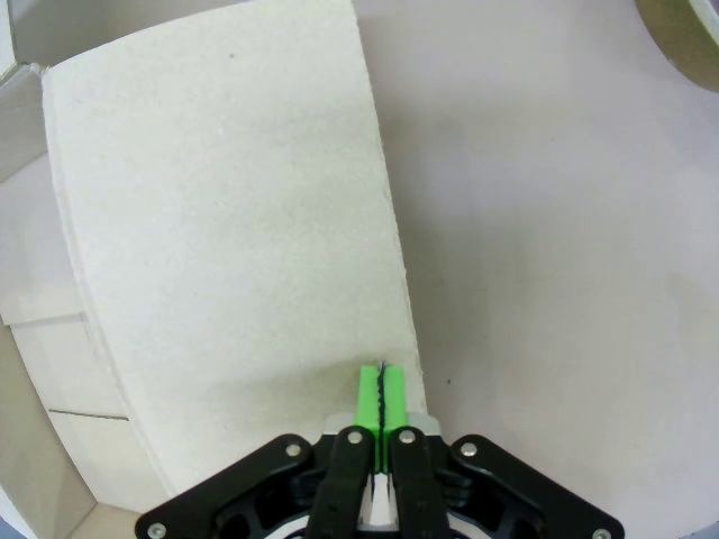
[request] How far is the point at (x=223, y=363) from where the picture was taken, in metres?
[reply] approx. 0.137 metres
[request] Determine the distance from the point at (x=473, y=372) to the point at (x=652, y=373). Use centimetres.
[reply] approx. 12.5 centimetres
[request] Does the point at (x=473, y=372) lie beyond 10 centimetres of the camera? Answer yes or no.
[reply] yes
